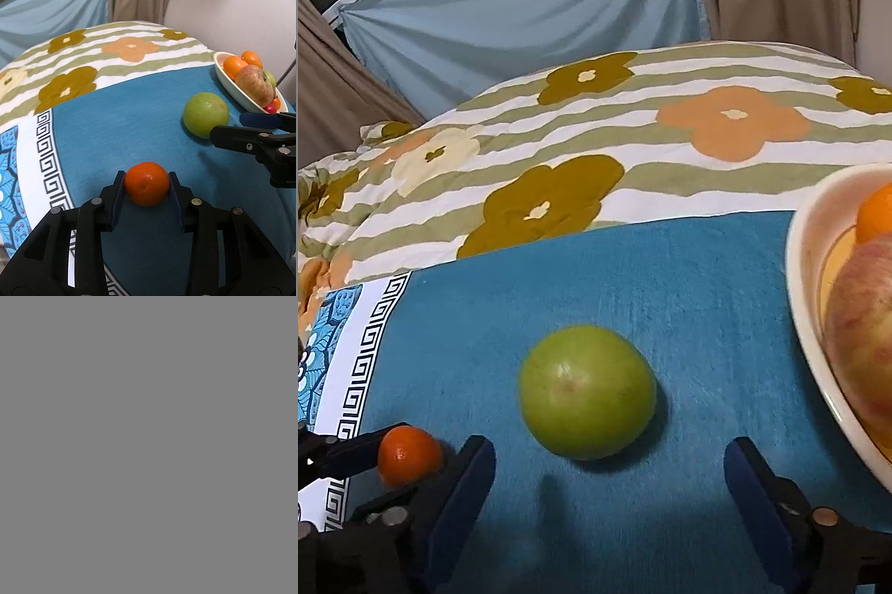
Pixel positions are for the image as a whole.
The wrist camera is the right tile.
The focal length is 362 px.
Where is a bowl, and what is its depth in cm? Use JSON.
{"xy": [807, 277], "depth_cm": 13.6}
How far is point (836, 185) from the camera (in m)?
0.144
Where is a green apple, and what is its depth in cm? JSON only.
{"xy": [586, 392], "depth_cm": 11.7}
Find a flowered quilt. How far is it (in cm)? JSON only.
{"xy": [607, 123], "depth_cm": 60.7}
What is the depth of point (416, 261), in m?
0.588
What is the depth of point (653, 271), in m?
0.190
